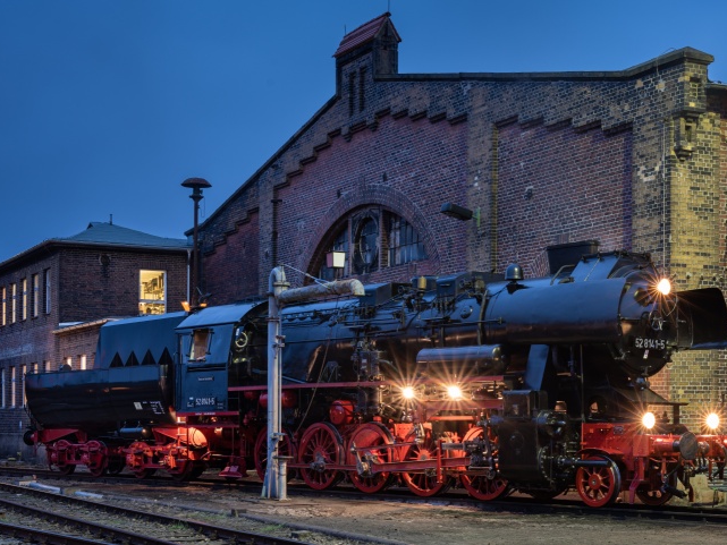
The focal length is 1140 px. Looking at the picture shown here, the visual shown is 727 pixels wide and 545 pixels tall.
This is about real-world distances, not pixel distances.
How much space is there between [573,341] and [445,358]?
2.10 meters

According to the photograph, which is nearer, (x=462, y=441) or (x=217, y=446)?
(x=462, y=441)

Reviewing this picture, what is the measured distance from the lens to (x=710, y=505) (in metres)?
16.4

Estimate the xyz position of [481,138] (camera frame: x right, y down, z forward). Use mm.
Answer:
(2238, -2539, 21598)

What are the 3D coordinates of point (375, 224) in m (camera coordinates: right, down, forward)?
(0.28, -1.06, 25.25)

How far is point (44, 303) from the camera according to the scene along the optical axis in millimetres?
38172

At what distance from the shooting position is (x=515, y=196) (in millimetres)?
20747

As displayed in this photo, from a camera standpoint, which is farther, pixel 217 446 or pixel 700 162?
pixel 217 446

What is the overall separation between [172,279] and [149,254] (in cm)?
112

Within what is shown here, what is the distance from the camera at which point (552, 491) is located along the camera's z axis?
14.5m

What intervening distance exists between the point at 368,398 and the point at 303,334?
8.46 feet

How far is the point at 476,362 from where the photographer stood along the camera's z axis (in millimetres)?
14631

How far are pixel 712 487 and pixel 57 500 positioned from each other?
32.0 feet

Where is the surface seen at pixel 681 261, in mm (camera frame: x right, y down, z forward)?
(4763, -170, 17034)

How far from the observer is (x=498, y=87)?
21313 millimetres

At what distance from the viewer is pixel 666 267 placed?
17.0 m

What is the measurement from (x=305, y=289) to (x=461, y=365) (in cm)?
326

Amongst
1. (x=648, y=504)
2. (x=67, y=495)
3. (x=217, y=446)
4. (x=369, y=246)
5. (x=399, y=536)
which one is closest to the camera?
(x=399, y=536)

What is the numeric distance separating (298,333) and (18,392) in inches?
931

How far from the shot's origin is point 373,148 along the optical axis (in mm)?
25124

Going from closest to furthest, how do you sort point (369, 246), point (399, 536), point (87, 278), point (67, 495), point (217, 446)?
point (399, 536), point (67, 495), point (217, 446), point (369, 246), point (87, 278)

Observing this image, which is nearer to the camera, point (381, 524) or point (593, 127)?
point (381, 524)

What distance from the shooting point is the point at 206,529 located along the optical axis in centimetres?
1282
